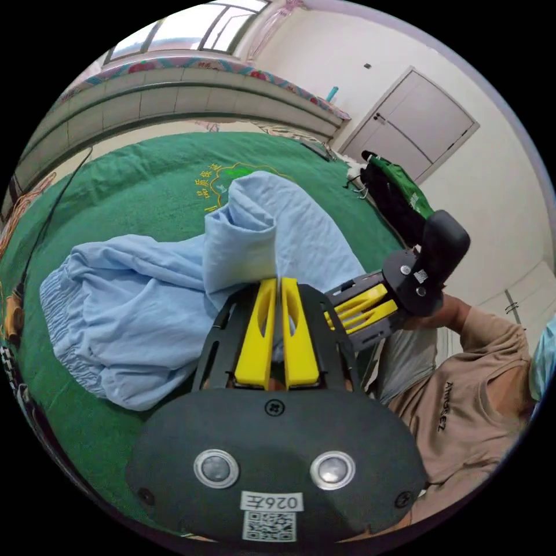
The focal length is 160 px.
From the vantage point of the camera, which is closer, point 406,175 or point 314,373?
point 314,373

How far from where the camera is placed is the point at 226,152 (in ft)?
1.322

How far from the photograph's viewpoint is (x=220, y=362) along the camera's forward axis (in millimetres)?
66

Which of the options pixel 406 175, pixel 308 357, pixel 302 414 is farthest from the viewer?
pixel 406 175

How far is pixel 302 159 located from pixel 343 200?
272 millimetres

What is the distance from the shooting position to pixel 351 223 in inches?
21.17

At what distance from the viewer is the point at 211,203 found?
0.998ft

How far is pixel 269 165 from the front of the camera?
18.48 inches

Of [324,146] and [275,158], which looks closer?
[275,158]

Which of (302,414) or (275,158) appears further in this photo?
(275,158)

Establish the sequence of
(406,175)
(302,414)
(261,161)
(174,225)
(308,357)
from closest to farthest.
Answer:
(302,414), (308,357), (174,225), (261,161), (406,175)

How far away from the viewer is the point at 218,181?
1.123ft

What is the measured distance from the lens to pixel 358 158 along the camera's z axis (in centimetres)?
200.3

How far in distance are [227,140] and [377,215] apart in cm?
75.9

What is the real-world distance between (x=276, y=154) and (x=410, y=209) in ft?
2.255

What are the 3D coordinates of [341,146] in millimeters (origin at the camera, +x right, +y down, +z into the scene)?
(1020, -2243, 2018)

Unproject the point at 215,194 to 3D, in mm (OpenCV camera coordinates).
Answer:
(-146, -197, 319)

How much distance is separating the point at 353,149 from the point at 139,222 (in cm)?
305.9

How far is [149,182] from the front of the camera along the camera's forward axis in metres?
0.263

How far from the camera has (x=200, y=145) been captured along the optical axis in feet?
1.186

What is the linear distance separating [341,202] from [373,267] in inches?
11.35

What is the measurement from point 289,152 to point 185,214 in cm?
59.6

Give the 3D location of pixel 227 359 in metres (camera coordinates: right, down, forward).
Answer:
(-0.024, 0.035, 0.067)
